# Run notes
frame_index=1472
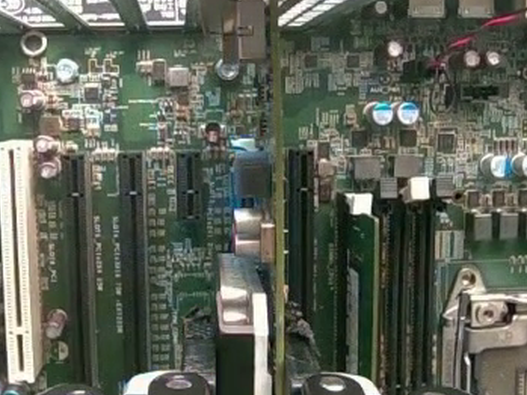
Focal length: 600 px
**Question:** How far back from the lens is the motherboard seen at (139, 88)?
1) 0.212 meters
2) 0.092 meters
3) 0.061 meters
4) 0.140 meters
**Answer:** 1) 0.212 meters

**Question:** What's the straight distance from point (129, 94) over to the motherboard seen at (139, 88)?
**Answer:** 0.004 meters

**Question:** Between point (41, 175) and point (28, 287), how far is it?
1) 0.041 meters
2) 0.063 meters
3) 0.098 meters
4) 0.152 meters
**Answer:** 1) 0.041 meters

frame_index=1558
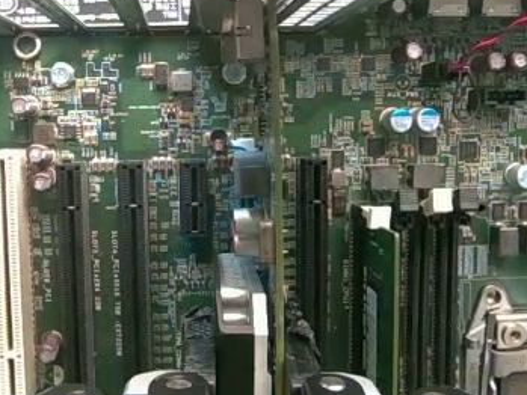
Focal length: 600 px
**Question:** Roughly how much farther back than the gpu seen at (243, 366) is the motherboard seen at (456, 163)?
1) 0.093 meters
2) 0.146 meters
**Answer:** 1) 0.093 meters

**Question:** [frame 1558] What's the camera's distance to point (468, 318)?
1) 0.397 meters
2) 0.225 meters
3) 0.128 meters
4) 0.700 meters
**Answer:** 2) 0.225 meters

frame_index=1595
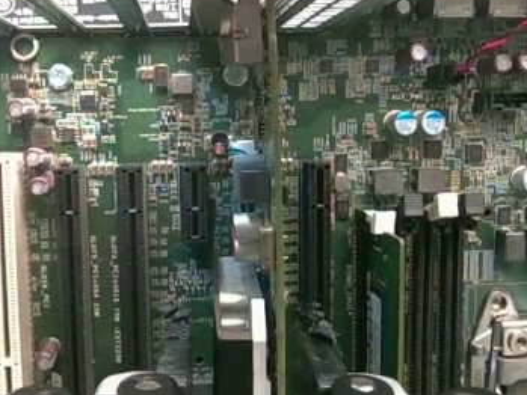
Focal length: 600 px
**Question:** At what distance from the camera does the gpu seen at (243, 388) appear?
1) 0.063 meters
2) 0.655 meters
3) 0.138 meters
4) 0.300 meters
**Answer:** 3) 0.138 meters

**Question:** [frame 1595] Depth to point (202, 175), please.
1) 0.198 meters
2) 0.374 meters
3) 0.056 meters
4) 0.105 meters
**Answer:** 1) 0.198 meters

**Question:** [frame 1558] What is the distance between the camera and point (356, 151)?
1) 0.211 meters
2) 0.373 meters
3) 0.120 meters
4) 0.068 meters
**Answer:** 1) 0.211 meters

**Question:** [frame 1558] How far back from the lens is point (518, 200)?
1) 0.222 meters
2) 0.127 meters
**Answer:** 1) 0.222 meters

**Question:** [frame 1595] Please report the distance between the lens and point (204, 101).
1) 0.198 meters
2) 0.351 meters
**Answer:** 1) 0.198 meters

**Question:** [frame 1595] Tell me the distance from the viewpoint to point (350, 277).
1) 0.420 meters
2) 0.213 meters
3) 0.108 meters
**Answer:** 2) 0.213 meters

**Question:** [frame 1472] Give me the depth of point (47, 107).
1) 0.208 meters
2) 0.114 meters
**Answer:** 1) 0.208 meters

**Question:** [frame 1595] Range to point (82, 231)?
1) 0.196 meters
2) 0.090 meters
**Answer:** 1) 0.196 meters

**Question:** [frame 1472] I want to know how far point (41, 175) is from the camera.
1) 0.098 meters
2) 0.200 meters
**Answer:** 2) 0.200 meters

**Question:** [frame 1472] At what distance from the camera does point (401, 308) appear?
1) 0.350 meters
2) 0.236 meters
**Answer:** 2) 0.236 meters

